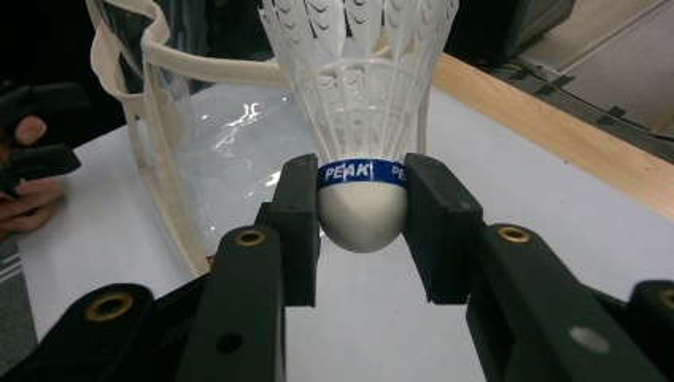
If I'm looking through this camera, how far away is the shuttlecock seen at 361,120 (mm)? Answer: About 101 mm.
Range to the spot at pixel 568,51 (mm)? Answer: About 1717 mm.
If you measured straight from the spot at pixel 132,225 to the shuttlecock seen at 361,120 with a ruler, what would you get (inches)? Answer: About 13.4 in.
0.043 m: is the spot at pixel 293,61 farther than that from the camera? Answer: Yep.
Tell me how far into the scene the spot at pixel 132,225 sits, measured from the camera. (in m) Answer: About 0.355 m.
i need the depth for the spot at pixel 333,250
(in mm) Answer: About 323 mm.
